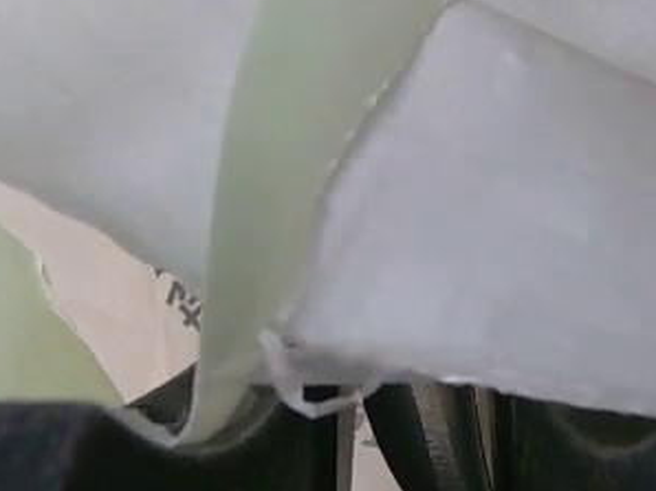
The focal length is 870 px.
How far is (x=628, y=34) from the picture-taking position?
0.075 m

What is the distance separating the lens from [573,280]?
70 millimetres

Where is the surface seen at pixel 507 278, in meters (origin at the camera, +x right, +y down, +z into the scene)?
(0.015, 0.003, 0.071)

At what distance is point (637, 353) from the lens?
70mm

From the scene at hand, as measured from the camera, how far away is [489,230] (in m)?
0.072

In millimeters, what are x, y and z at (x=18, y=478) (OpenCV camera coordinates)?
(-12, 9, 37)

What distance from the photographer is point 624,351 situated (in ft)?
0.229

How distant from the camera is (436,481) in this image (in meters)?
0.103

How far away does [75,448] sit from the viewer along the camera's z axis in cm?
4.0

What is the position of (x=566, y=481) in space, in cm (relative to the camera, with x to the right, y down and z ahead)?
(1.7, 1.6, 6.0)

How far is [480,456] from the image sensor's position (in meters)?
0.103

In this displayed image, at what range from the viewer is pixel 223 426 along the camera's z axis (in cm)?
7.3
